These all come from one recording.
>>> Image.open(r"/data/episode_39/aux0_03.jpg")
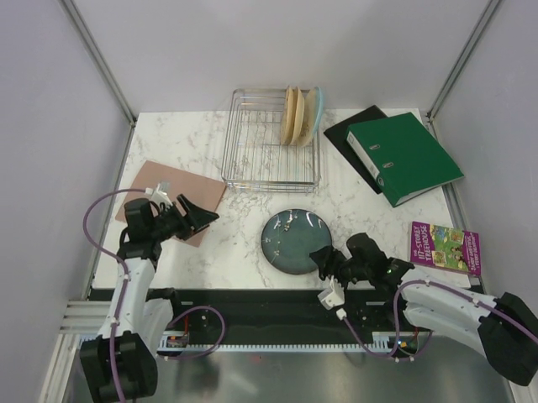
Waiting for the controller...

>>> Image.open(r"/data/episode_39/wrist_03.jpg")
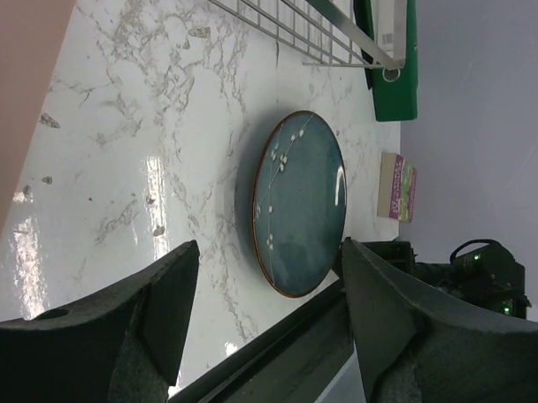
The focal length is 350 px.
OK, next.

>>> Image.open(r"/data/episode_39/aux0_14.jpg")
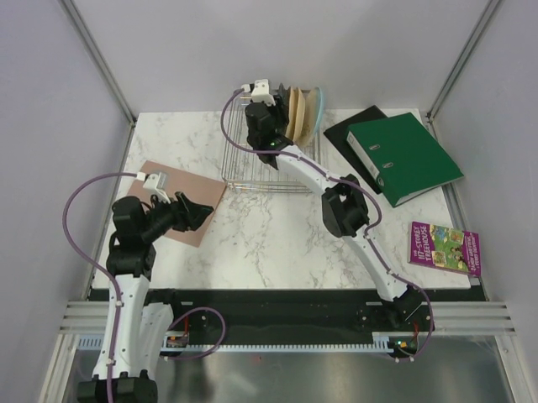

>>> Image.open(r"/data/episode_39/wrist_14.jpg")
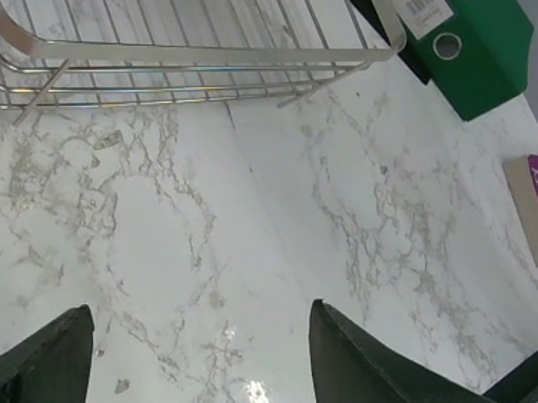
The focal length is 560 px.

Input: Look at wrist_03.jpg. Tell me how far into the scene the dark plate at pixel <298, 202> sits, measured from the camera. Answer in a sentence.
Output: Its depth is about 16.4in.
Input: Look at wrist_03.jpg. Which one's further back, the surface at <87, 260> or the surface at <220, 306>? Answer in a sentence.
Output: The surface at <220, 306> lies farther out.
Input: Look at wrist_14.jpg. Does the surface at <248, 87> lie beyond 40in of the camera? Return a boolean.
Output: false
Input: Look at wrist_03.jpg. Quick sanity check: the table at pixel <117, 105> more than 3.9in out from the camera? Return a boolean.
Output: true
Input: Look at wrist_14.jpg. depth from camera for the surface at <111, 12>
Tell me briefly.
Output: Roughly 17.0in from the viewpoint.
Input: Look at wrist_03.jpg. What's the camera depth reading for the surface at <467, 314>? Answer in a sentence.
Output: That's 2.7in.
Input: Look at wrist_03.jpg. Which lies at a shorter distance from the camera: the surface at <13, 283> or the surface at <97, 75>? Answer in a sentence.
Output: That would be the surface at <13, 283>.
